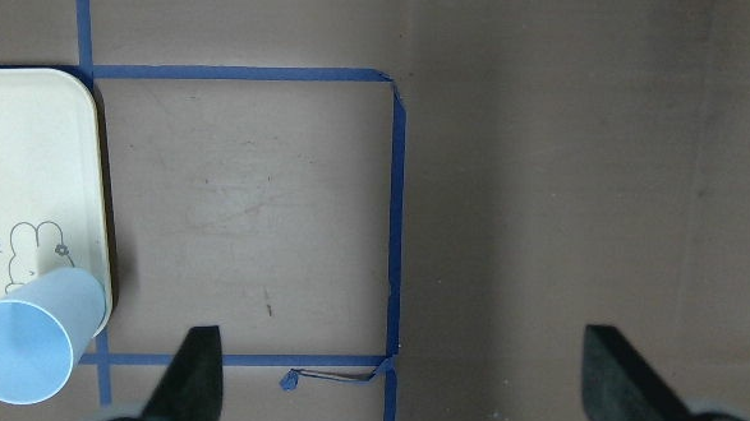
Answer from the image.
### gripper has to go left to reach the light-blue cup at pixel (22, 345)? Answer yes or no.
Yes

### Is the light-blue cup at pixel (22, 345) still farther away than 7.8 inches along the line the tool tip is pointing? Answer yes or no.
Yes

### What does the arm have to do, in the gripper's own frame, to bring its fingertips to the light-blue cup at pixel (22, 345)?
Left by 10.7 inches, then down by 5.5 inches, then forward by 10.6 inches

